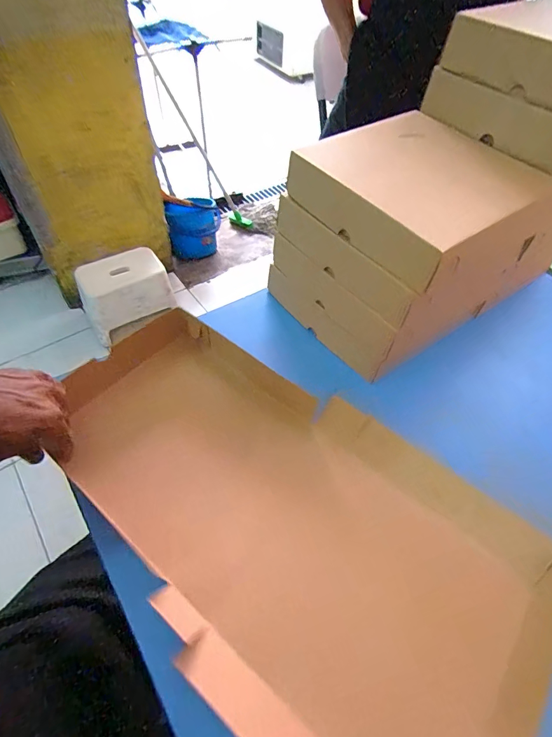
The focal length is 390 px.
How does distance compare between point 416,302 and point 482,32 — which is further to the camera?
point 482,32

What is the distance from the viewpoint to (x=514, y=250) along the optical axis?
1.586 feet

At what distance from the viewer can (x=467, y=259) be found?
15.69 inches

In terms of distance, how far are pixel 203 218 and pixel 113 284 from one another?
0.605m

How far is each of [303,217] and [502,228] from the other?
0.214 metres

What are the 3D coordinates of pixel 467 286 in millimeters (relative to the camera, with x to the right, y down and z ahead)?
(226, -97, 461)

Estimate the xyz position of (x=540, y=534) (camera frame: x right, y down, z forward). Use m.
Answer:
(0.261, 0.164, 0.386)

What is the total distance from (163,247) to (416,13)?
1.136 metres

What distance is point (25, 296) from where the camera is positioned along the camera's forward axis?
1.705m

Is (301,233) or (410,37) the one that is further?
(410,37)

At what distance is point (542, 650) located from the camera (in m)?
0.349

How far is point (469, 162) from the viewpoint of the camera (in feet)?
1.433

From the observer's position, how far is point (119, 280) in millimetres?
1416

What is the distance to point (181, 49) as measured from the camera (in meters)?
1.706

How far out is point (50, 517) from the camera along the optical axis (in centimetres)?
132.6

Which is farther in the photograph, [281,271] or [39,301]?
[39,301]

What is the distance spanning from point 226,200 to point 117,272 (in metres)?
1.122

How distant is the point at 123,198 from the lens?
142.6 centimetres

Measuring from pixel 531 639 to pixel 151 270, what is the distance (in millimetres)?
1414

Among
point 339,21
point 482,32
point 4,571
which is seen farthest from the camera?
point 4,571

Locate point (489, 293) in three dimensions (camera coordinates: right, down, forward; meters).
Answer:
(0.302, -0.106, 0.552)

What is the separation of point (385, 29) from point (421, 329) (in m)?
0.914

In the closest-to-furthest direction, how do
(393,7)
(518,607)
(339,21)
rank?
(518,607), (393,7), (339,21)
